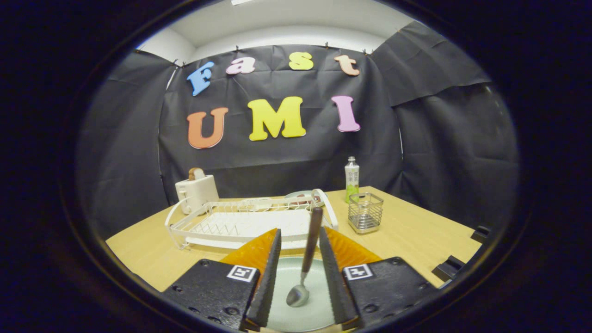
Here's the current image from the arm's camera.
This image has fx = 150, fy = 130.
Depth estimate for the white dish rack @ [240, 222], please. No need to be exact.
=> around 42cm
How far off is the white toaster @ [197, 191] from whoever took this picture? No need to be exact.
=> around 47cm
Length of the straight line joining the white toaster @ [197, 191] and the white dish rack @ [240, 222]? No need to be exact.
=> around 24cm
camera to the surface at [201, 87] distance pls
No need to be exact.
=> around 70cm
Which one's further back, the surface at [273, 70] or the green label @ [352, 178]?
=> the surface at [273, 70]
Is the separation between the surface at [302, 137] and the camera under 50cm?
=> no
